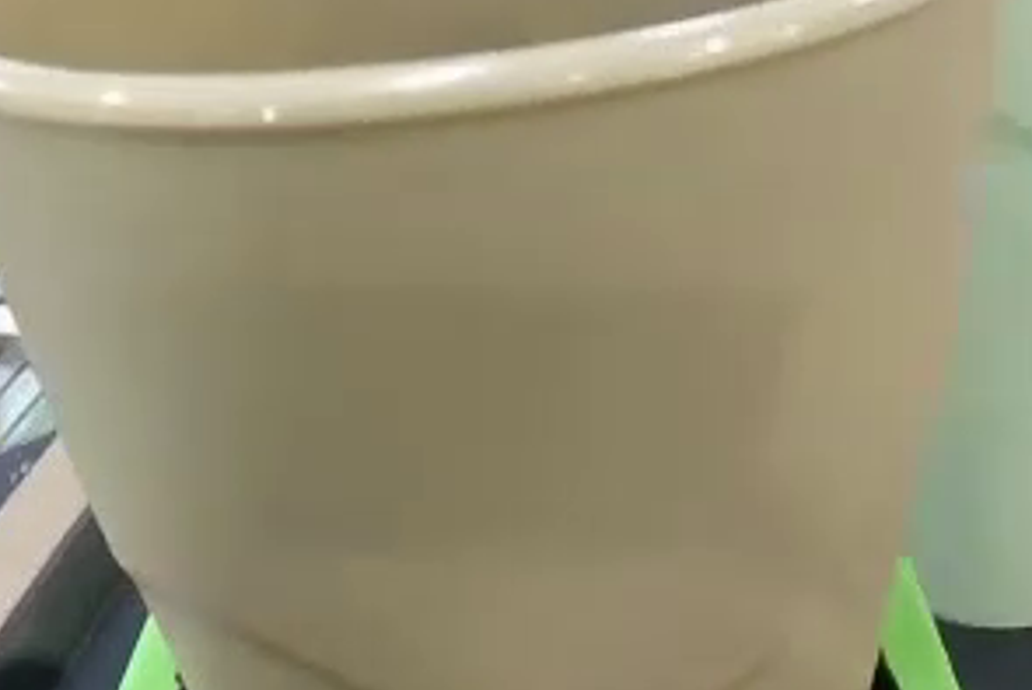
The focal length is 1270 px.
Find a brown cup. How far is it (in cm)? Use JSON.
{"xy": [477, 397], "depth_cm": 6.8}
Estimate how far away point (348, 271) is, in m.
0.063
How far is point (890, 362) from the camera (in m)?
0.080
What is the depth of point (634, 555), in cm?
7.7
